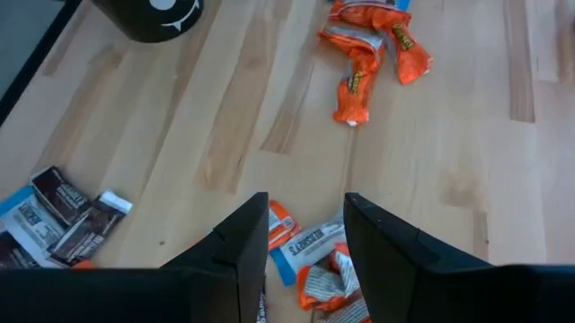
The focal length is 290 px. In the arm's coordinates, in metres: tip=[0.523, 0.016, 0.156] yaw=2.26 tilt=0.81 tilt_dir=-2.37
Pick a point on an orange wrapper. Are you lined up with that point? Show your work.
Orange wrapper: pixel (358, 43)
Where the gripper would land if lowered vertically: (313, 258)
Error right in the picture ≈ 0.051 m
Error up in the picture ≈ 0.202 m
Picture right, in the arm's axes = (cos(yaw), sin(yaw)) = (cos(2.26), sin(2.26)) = (-0.636, 0.772)
Picture up, in the arm's axes = (-sin(yaw), cos(yaw)) = (-0.772, -0.636)
Move = error right · picture right + error up · picture up = 0.051 · (-0.636, 0.772) + 0.202 · (-0.772, -0.636) = (-0.188, -0.089) m
Target = tip + move = (0.523, 0.016) + (-0.188, -0.089) = (0.335, -0.073) m
Length of the move = √((-0.188)² + (-0.089)²) = 0.208 m
Lined up (within 0.02 m)? 0.208 ≥ 0.02, so no
